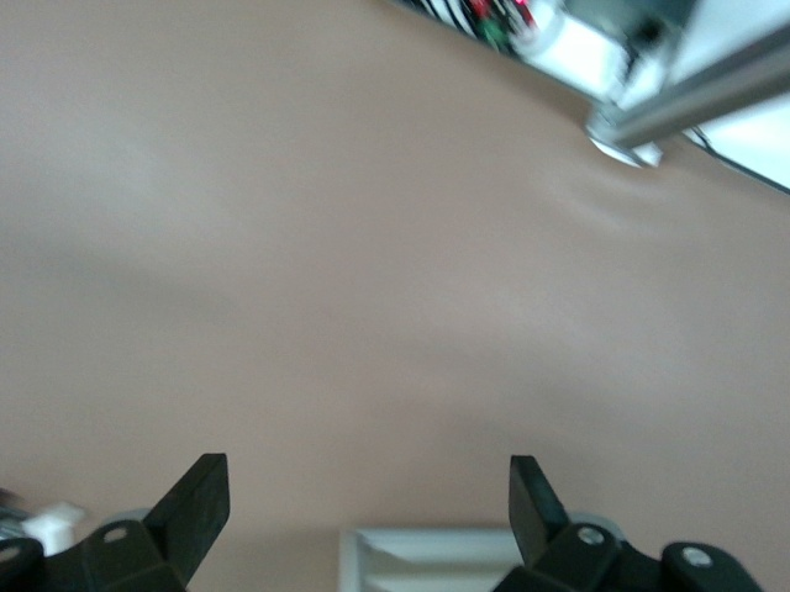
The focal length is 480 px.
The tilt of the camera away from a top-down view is 8 deg.
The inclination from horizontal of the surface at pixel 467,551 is 32 deg.
